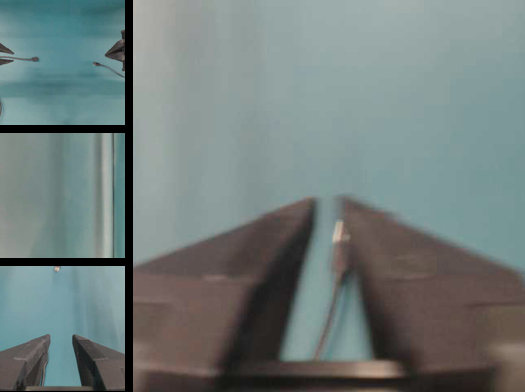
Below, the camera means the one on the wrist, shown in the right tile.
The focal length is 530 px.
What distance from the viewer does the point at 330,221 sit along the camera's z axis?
12.38 inches

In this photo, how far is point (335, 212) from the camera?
31.5cm

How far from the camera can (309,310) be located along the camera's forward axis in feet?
1.001

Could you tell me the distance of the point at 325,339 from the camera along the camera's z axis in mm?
302

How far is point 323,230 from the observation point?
1.028 feet

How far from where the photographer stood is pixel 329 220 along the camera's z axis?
0.315 meters

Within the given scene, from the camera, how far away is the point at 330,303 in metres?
0.306
